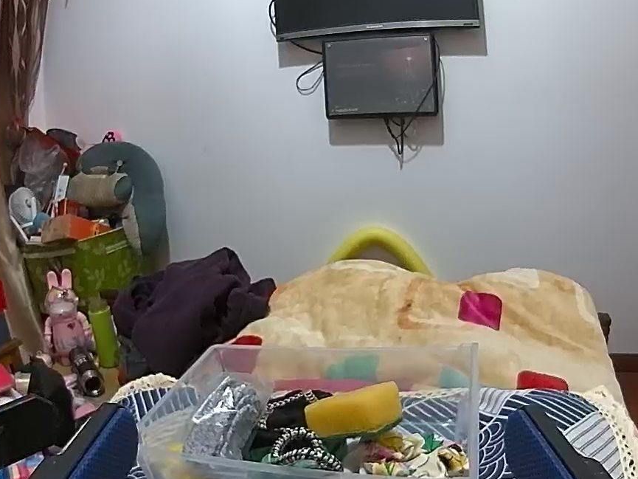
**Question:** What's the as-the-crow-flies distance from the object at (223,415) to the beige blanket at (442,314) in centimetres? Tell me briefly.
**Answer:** That's roughly 60.0 centimeters.

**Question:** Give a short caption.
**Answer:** Clear bin in a cluttered bedroom

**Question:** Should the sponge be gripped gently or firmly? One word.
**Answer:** Gently

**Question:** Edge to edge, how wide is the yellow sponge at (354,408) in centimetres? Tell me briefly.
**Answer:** It's about 3.1 centimeters across.

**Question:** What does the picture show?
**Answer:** A clear plastic bin of small items sits in front of a beige patterned blanket in a cluttered room, with dark screens mounted on the wall.

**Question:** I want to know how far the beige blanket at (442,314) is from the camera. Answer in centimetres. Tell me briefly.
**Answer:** The depth is 83.6 centimeters.

